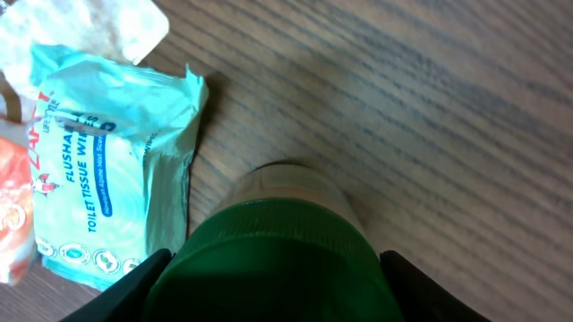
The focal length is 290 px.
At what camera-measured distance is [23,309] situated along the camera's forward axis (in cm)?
17.5

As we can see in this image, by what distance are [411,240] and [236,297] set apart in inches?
4.38

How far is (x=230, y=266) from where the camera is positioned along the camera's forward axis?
6.4 centimetres

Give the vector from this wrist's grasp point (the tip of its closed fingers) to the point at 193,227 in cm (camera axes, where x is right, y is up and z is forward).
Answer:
(-4.8, -0.2, 6.1)

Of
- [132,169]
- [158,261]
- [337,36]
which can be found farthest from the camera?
[337,36]

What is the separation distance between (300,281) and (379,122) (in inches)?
3.80

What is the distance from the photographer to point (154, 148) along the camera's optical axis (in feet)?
0.361

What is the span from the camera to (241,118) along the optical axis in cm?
14.5

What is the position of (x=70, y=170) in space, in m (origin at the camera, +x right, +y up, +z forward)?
(-0.086, -0.004, 0.116)

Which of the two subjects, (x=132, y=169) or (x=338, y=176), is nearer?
(x=132, y=169)

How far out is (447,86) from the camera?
134mm

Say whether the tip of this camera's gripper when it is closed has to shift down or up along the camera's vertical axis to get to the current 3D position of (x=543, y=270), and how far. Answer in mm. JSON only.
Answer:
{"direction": "down", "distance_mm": 20}

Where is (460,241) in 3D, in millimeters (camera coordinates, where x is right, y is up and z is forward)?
(89, -41, 145)

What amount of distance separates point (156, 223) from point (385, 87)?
0.124 meters

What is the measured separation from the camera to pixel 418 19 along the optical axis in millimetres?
130

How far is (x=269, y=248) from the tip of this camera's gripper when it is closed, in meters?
0.035

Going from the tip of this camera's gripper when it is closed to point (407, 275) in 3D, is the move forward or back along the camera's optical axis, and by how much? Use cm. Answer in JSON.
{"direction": "back", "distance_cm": 1.8}

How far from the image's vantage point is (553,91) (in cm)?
13.0

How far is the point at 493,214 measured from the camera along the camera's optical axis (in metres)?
0.141

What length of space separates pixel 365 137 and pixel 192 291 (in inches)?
4.12

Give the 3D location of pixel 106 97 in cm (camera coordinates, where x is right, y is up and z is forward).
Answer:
(-7.3, 2.6, 11.9)

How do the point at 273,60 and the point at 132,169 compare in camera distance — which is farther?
the point at 273,60

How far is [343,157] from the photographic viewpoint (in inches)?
5.64

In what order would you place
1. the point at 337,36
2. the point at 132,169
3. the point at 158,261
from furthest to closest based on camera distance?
the point at 337,36
the point at 132,169
the point at 158,261
